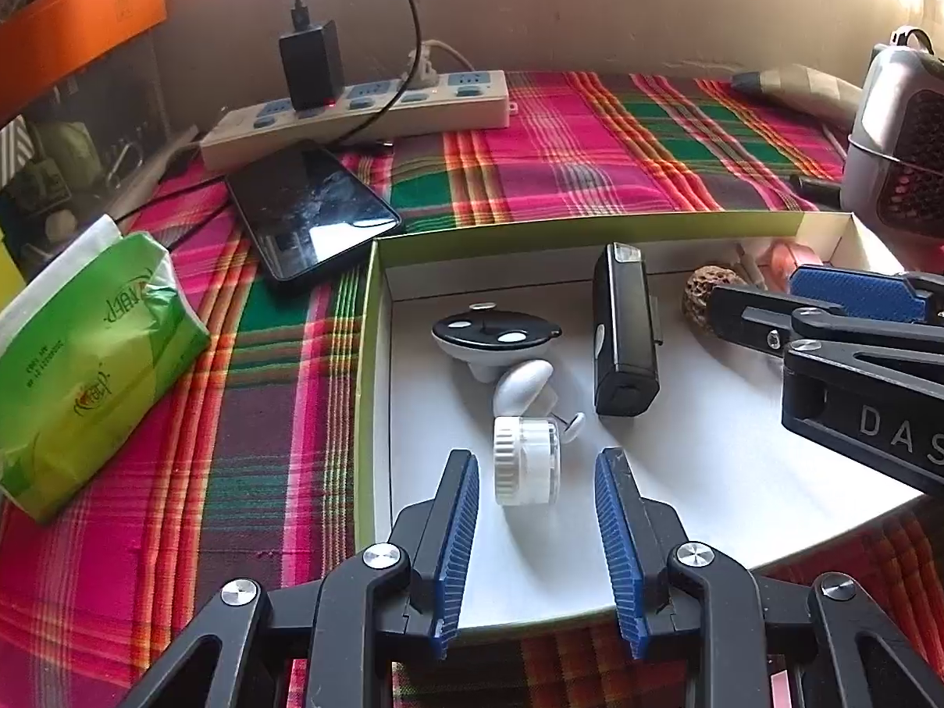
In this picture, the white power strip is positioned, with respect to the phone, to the right.
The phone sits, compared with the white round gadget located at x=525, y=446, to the left in the photo.
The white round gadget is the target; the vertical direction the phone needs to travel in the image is down.
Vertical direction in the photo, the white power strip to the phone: down.
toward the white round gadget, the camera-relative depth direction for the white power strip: closer
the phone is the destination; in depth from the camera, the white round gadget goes farther
